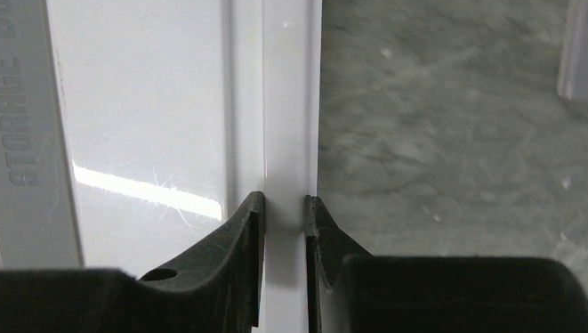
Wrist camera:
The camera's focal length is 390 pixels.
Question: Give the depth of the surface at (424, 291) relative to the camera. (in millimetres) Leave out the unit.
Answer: 33

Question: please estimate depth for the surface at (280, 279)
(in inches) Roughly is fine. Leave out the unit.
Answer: 6

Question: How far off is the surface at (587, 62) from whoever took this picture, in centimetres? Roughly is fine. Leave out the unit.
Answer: 19

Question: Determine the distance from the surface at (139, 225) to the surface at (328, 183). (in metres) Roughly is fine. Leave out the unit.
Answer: 0.09

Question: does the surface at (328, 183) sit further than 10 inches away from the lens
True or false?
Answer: false

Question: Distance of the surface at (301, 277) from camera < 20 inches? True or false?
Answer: true

